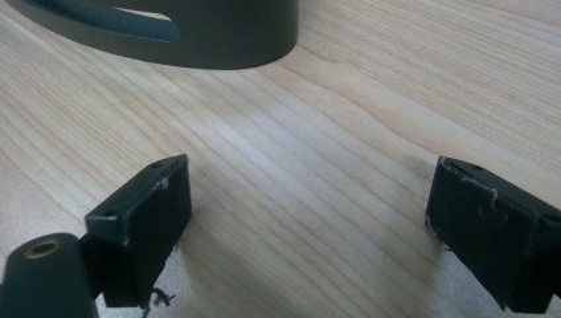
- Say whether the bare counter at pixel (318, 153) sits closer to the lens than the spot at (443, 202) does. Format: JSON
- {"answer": false}
